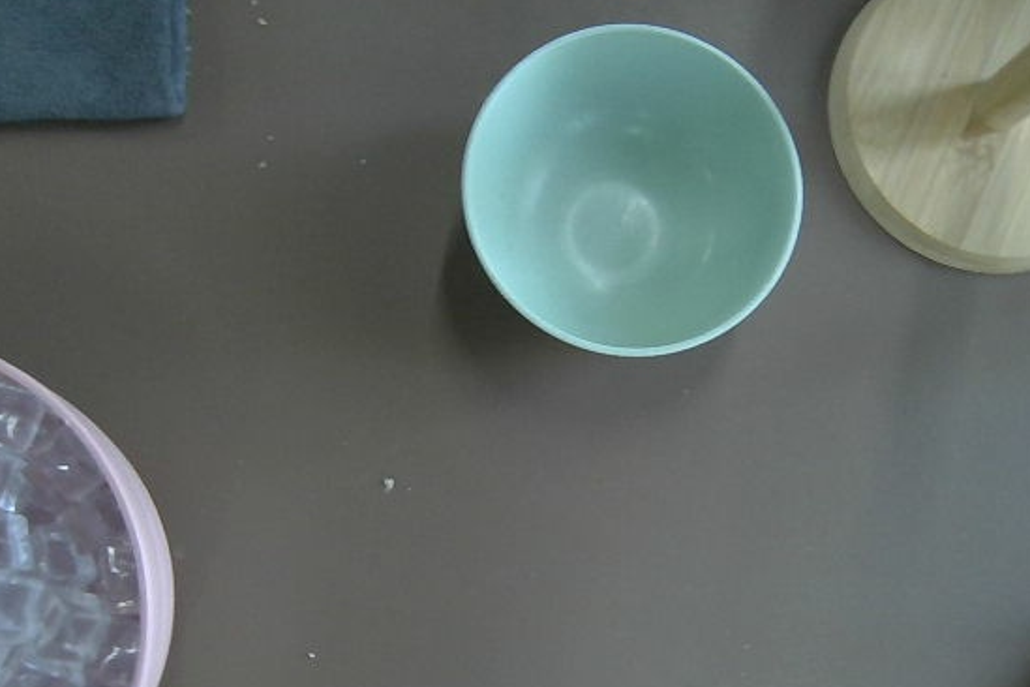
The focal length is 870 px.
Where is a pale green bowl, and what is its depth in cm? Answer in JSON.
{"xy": [633, 175], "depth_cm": 38.5}
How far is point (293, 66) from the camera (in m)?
0.40
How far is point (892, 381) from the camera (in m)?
0.39
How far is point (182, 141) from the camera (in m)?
0.40
